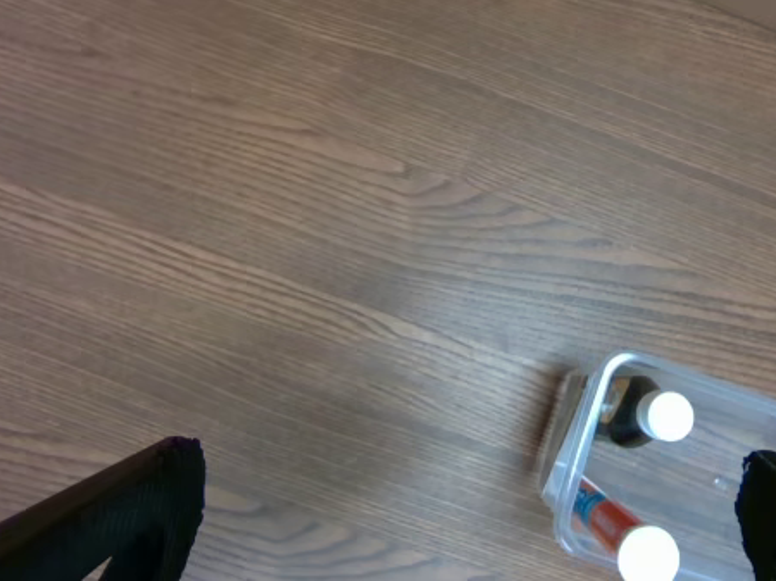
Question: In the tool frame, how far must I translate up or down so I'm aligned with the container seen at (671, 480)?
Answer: It's 0.282 m down.

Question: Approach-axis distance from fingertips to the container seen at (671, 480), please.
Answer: Roughly 0.265 m ahead of the tips.

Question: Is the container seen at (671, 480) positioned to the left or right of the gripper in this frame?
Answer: Right for the container seen at (671, 480).

